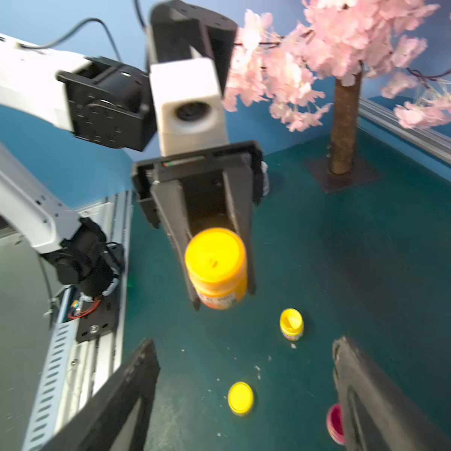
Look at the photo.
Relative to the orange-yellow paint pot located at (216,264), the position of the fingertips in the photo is lower.
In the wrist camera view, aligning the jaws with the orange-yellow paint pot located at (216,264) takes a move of 14 mm left and 7 mm up.
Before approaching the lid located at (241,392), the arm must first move 1 mm left and 272 mm down.
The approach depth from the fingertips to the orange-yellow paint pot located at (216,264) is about 43 mm.
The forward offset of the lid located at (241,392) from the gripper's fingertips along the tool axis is 143 mm.
